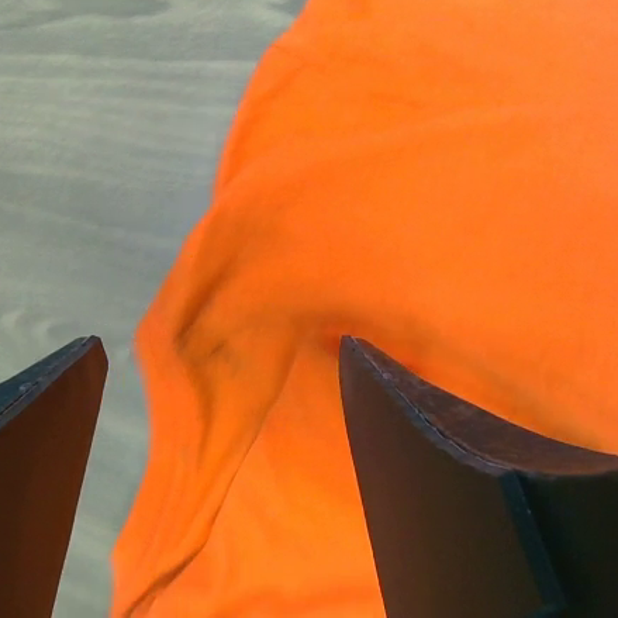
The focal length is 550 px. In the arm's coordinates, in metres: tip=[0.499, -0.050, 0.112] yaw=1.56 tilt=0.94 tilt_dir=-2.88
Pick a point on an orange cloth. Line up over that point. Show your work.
Orange cloth: pixel (452, 187)
Spot straight below the gripper: (299, 327)
Offset right in the image: about 0.059 m
Offset up in the image: about 0.054 m
Image right, in the arm's axes = (cos(yaw), sin(yaw)) = (cos(1.56), sin(1.56)) = (0.011, 1.000)
Image up, in the arm's axes = (-sin(yaw), cos(yaw)) = (-1.000, 0.011)
Move = offset right * image right + offset up * image up = 0.059 * (0.011, 1.000) + 0.054 * (-1.000, 0.011) = (-0.053, 0.060) m
Target = tip + move = (0.499, -0.050) + (-0.053, 0.060) = (0.446, 0.010) m
Length of the move = sqrt((-0.053)^2 + 0.060^2) = 0.080 m
Lined up to begin with (within 0.02 m)? 0.080 >= 0.02, so no
